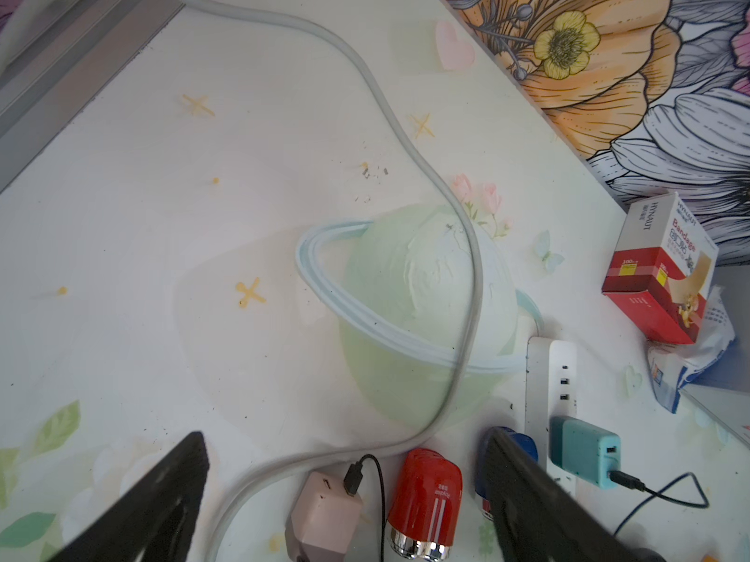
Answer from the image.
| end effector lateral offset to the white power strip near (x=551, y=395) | 20 centimetres to the right |
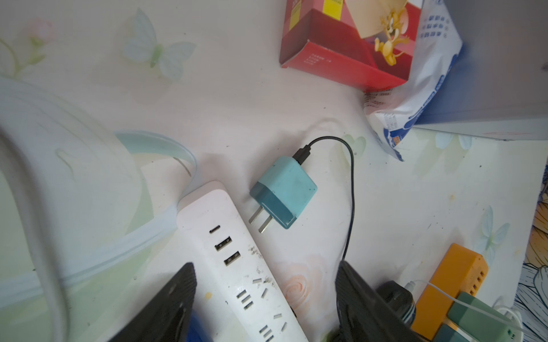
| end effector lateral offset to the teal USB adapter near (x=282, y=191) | 1 centimetre to the right |
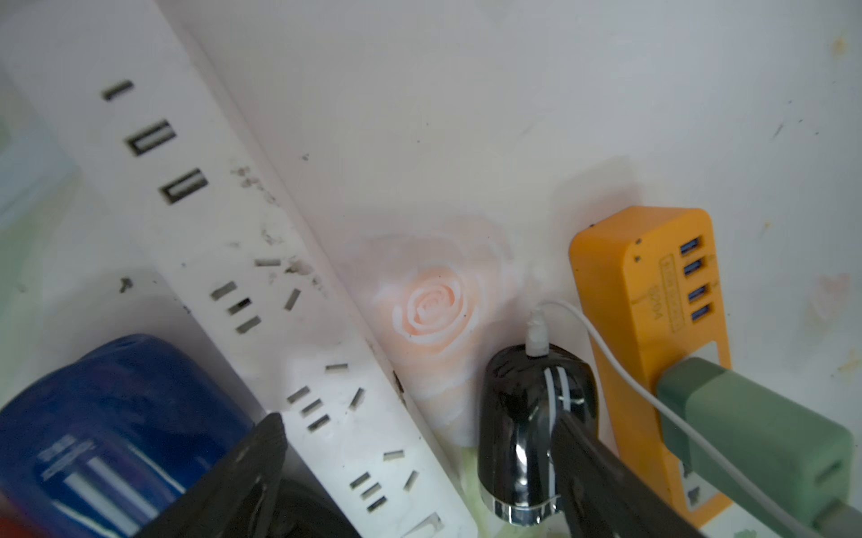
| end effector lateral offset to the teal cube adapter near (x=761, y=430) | 12 centimetres to the right |
